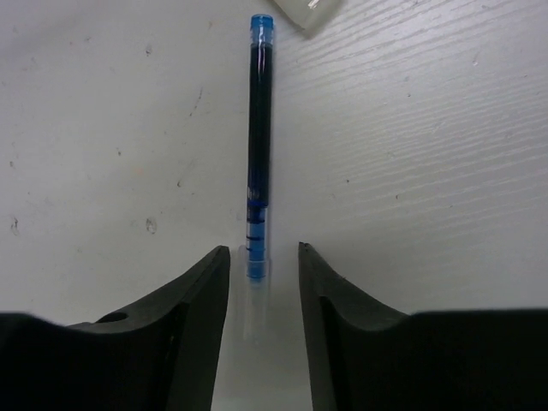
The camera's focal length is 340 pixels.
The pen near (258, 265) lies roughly 0.7 cm from the fingertips.
